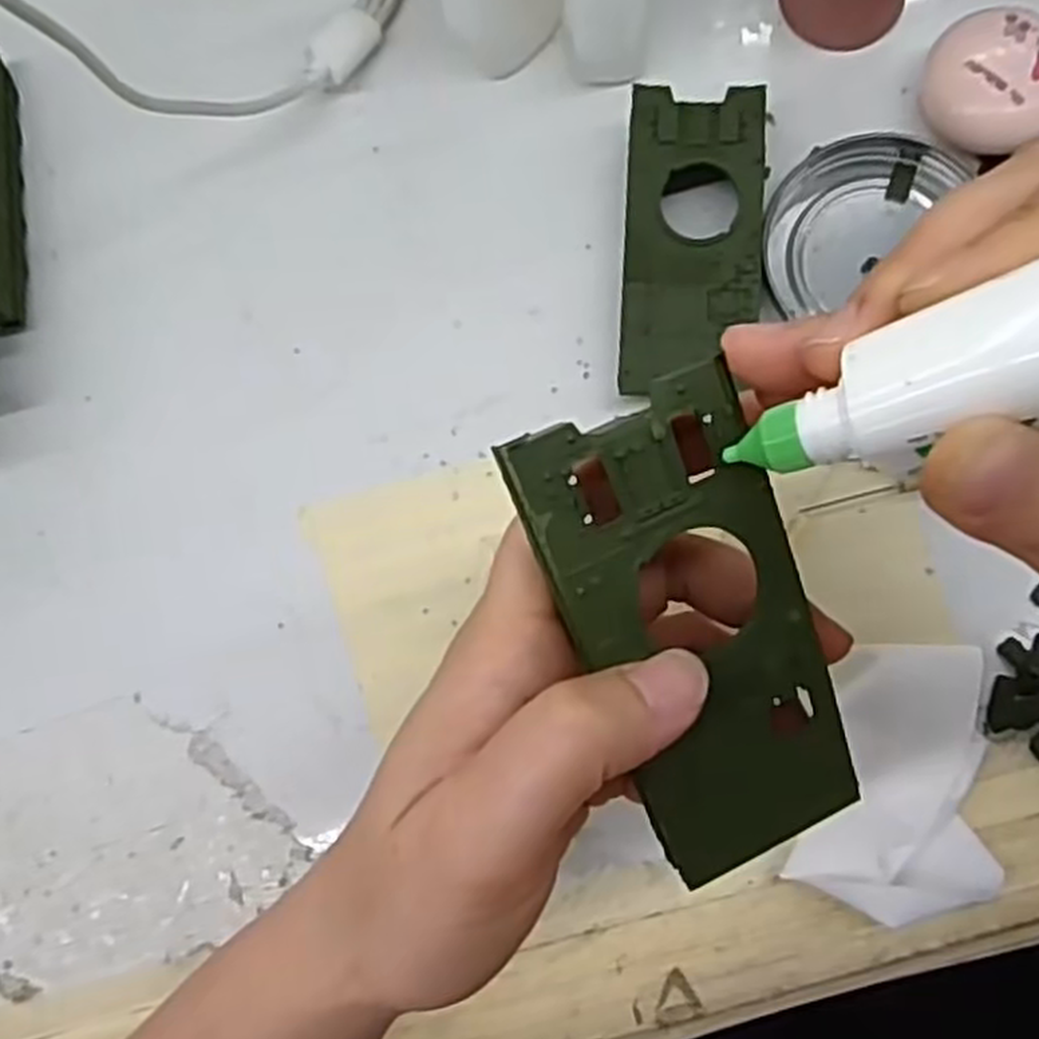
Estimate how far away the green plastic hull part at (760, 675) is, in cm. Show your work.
Edges: (616, 419), (784, 844)
Physical size ≈ 9.2 cm
Apparent size = √((784 − 616)² + (844 − 419)²) = 457 px
Focal length ≈ 950 px
Depth = focal length × physical size / apparent size = 950 × 9.2 / 457 = 19.1 cm
